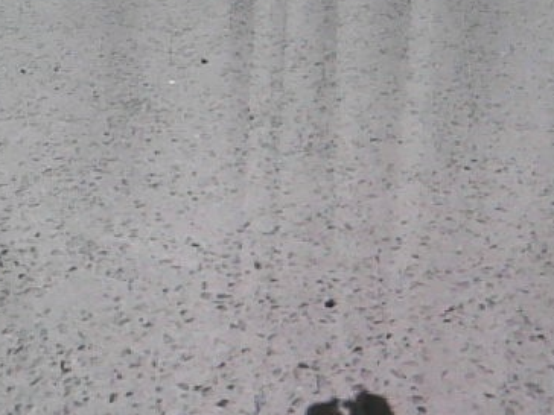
For the log: distance between point [26, 231] and point [443, 199]?
A) 11.0 inches B) 23.2 inches C) 5.2 inches D) 48.8 inches
=> C
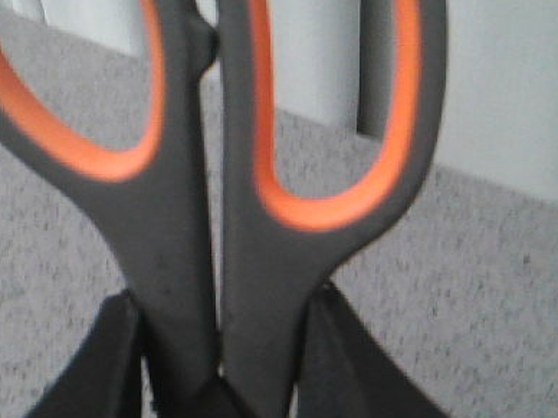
For the log: distance between point [449, 102] and point [62, 247]?
A) 4.7 inches B) 8.2 inches C) 2.6 inches D) 14.4 inches
=> B
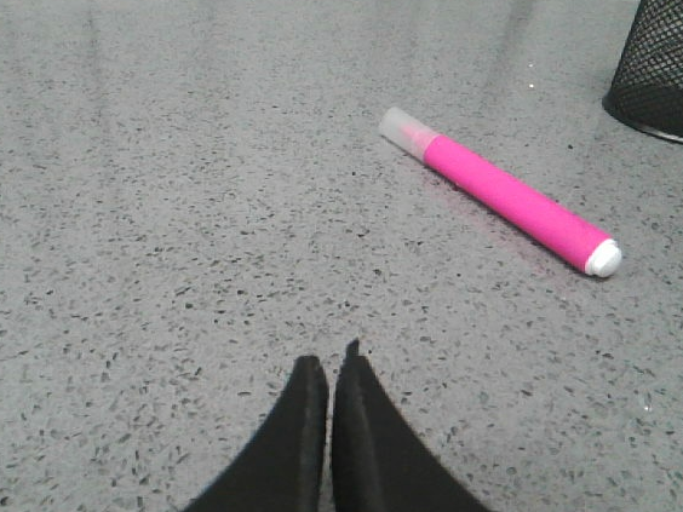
For the log: distance between point [104, 223] and point [75, 493]?
A) 3.0 inches B) 4.5 inches
=> B
